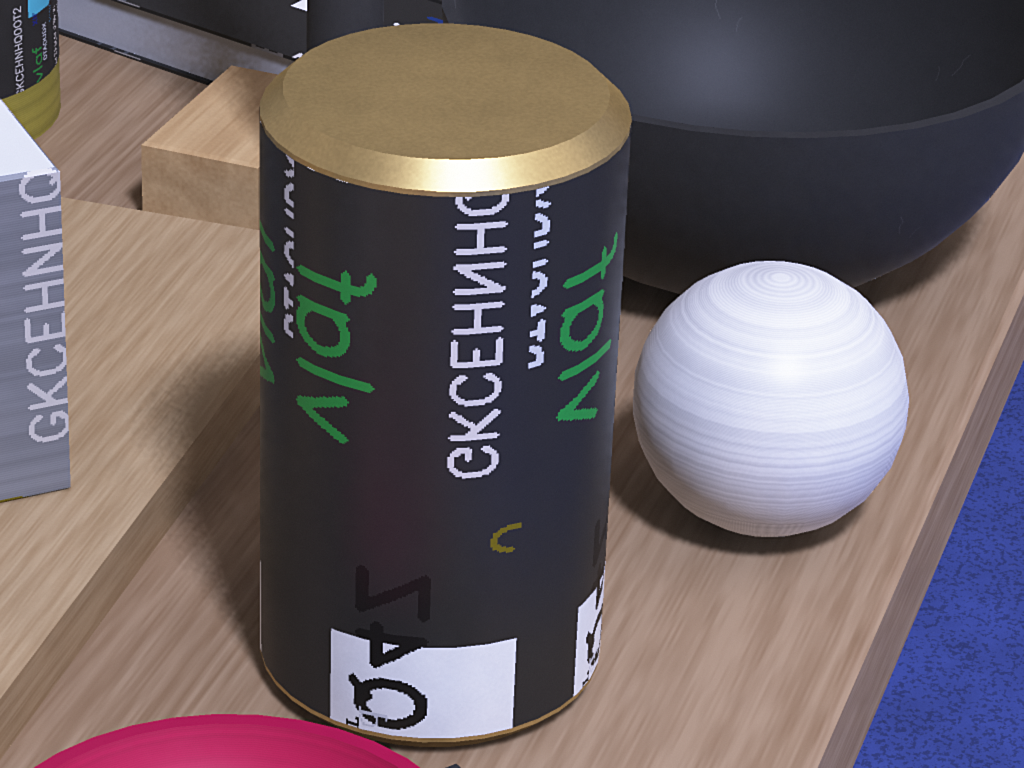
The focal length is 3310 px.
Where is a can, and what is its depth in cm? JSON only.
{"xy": [437, 377], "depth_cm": 57.6}
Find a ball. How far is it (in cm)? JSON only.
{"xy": [770, 399], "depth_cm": 65.4}
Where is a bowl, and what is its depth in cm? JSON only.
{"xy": [795, 84], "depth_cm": 84.2}
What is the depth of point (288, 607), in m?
0.616
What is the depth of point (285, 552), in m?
0.611
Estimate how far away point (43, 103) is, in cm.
84.2
